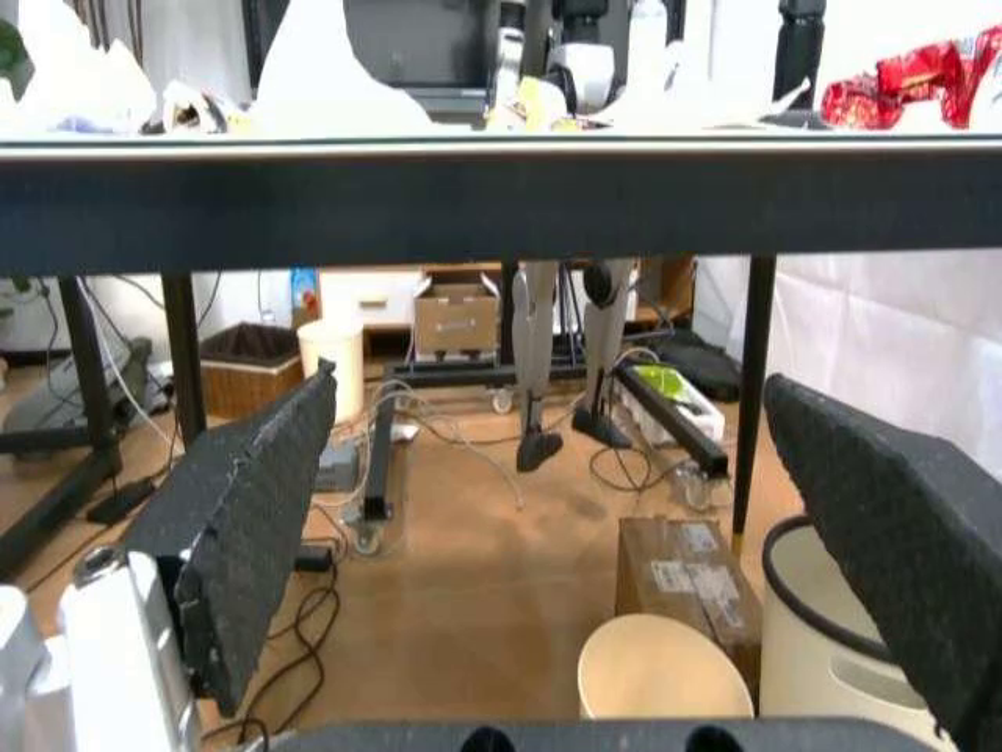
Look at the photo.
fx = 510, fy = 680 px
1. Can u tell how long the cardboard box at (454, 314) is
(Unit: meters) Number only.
0.35
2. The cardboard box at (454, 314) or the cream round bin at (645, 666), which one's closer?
cream round bin
